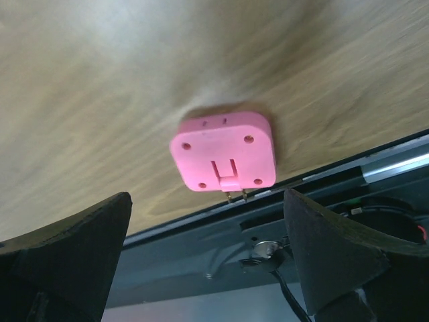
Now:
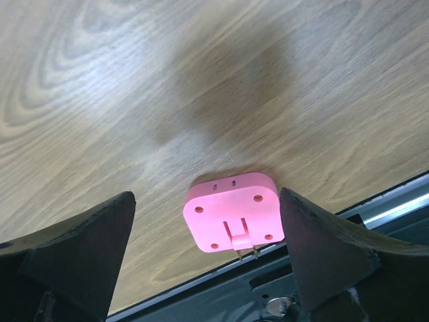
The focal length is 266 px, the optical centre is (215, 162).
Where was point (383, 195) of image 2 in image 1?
[391, 148]
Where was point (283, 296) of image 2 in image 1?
[271, 240]
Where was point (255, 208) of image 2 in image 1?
[245, 150]
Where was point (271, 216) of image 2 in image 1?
[262, 160]
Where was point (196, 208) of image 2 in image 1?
[183, 145]
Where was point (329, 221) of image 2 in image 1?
on the gripper
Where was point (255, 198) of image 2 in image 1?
[246, 139]
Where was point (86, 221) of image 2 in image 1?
on the gripper
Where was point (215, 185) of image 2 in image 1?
[205, 122]
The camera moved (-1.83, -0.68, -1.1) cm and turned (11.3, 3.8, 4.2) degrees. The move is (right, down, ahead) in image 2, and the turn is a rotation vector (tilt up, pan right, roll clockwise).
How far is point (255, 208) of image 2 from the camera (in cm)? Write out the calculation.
In image 1: (245, 150)
Lens distortion: small
Corrected for the turn = (245, 150) rotated by (-11.3, -3.8, -4.2) degrees = (228, 201)
Shift in x = 228 − 255 = -27 px
Pixels from centre = 228 − 215 = 13 px
Depth = (focal length × move right − pixels from centre × move ahead) / shift = (266 × (-1.83) − 13 × (-1.1)) / (-27) = (-486.78 − (-14.3)) / (-27) = -472.48 / (-27) = 17.5 cm
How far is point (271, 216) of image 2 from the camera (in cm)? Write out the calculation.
In image 1: (262, 160)
Lens distortion: small
Corrected for the turn = (262, 160) rotated by (-11.3, -3.8, -4.2) degrees = (246, 210)
Shift in x = 246 − 271 = -25 px
Pixels from centre = 246 − 215 = 31 px
Depth = (focal length × move right − pixels from centre × move ahead) / shift = (266 × (-1.83) − 31 × (-1.1)) / (-25) = (-486.78 − (-34.1)) / (-25) = -452.68 / (-25) = 18.1 cm
